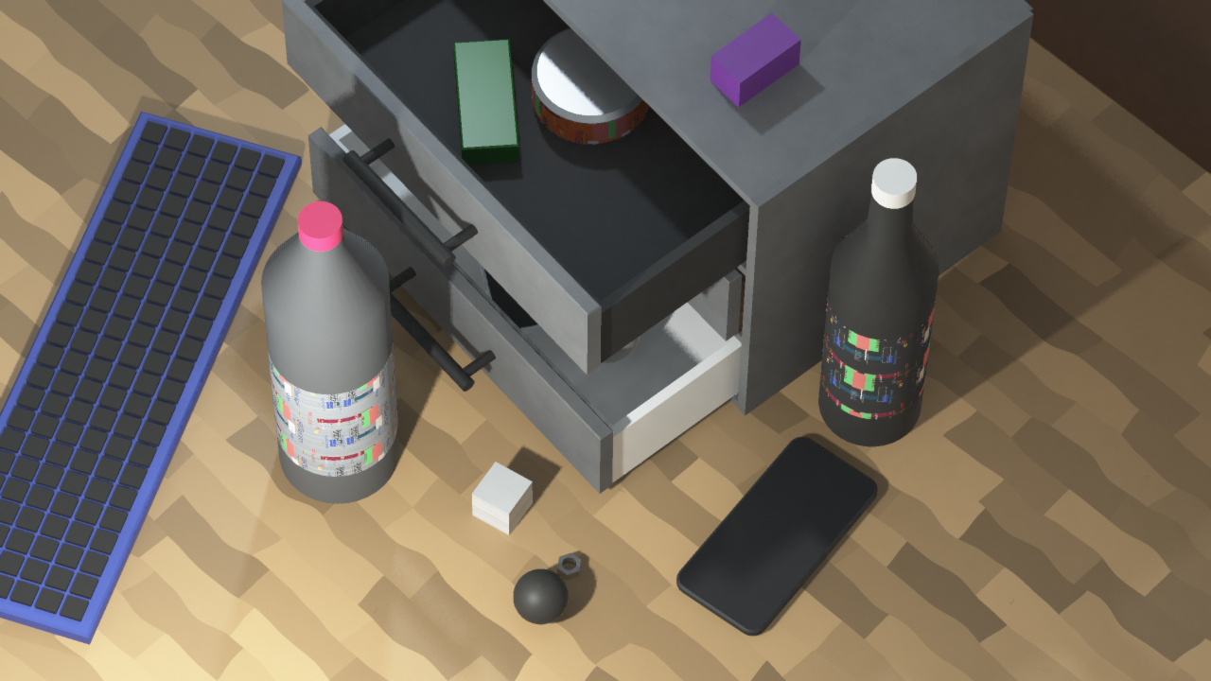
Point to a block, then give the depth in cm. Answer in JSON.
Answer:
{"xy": [755, 60], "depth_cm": 316.4}

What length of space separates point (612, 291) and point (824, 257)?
0.550 ft

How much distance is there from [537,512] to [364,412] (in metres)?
0.17

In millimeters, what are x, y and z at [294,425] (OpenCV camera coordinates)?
(-220, 60, 3254)

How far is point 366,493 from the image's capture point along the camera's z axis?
10.928 ft

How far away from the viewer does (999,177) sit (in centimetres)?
338.6

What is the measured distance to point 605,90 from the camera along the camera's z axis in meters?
3.25

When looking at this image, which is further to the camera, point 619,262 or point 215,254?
point 215,254

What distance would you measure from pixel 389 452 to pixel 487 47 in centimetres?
30.1

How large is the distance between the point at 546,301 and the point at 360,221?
0.30 metres

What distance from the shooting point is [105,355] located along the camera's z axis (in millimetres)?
3378

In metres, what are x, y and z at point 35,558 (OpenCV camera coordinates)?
(-0.409, 0.156, 3.292)

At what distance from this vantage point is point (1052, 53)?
12.142 ft

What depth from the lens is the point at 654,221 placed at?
3.23m

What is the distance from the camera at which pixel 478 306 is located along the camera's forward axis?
331.8 cm

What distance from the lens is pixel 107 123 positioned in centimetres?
350.6

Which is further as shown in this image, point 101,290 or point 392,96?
point 101,290
